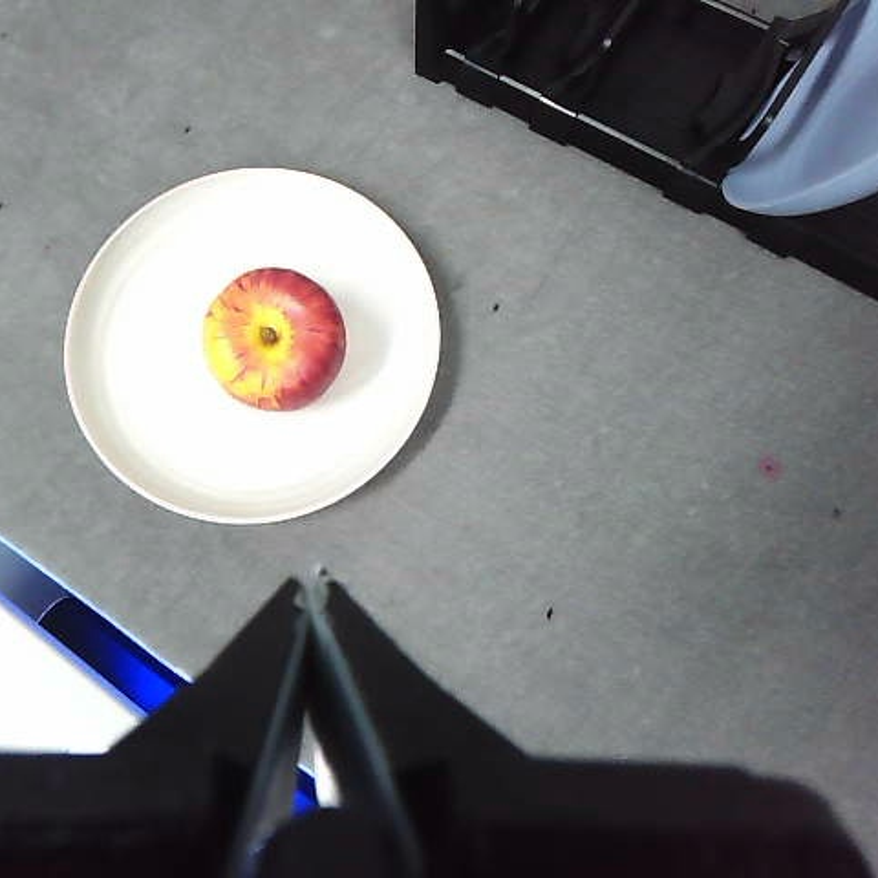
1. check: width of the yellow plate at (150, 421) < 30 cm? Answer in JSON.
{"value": true}
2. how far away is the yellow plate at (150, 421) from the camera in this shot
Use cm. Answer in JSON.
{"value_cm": 44.3}
